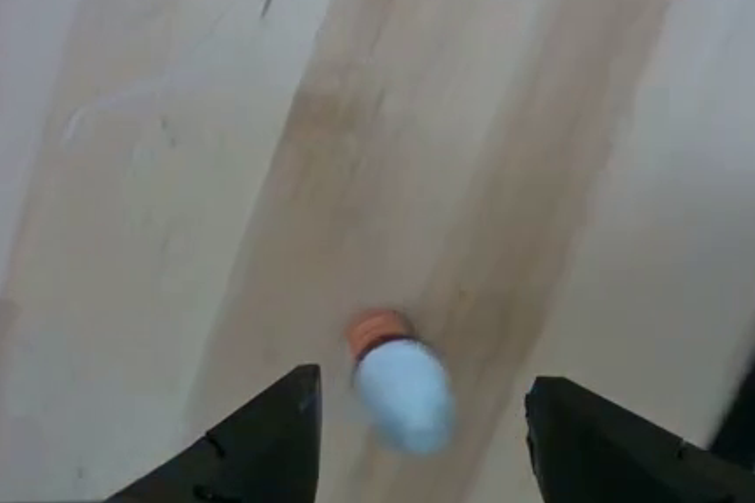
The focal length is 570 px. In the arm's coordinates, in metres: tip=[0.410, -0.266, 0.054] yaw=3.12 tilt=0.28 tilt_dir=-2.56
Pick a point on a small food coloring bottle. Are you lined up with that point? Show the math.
Small food coloring bottle: pixel (402, 395)
Spot straight below the gripper: (414, 374)
Gap right in the picture: about -0.003 m
Gap up in the picture: about -0.004 m
Picture right, in the arm's axes = (cos(yaw), sin(yaw)) = (cos(3.12), sin(3.12)) = (-1.000, 0.022)
Picture up, in the arm's axes = (-sin(yaw), cos(yaw)) = (-0.022, -1.000)
Move = gap right * picture right + gap up * picture up = -0.003 * (-1.000, 0.022) + (-0.004) * (-0.022, -1.000) = (0.003, 0.004) m
New position = tip + move = (0.410, -0.266) + (0.003, 0.004) = (0.413, -0.262) m
Distance to move = sqrt(0.003^2 + 0.004^2) = 0.005 m
Lined up (within 0.02 m)? 0.005 < 0.02, so yes
